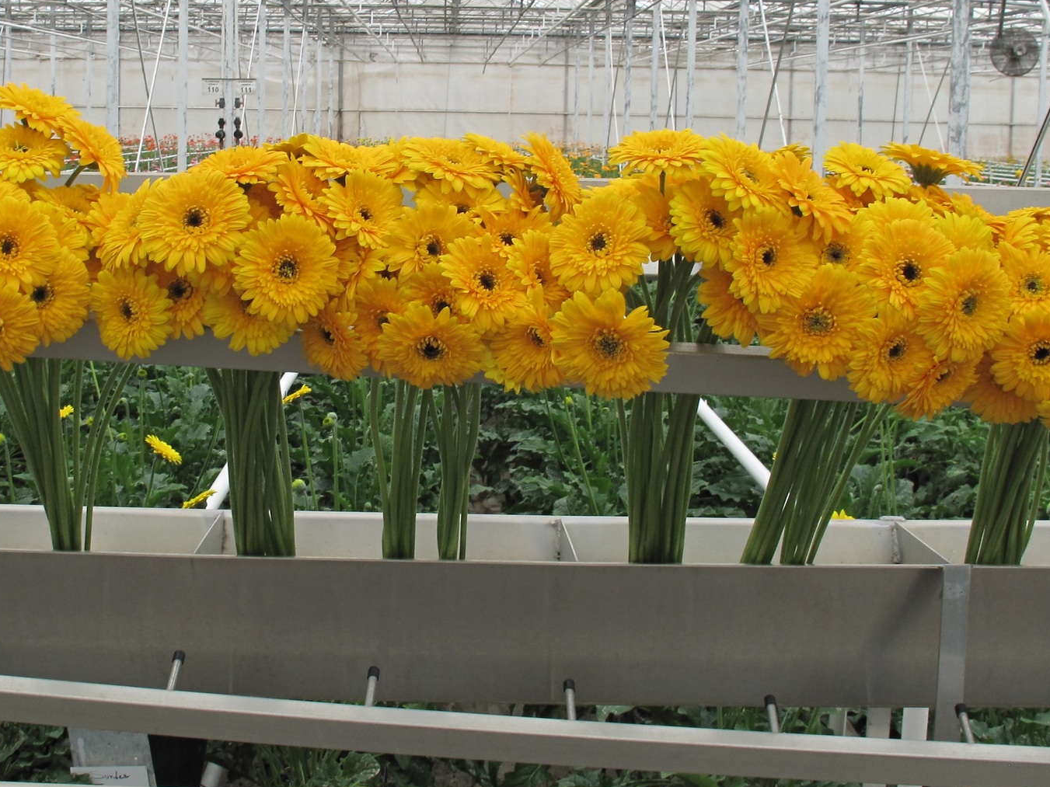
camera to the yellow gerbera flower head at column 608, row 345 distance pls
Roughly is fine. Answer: 130 centimeters
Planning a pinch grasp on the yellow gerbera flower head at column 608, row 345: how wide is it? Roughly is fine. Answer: 12 centimeters
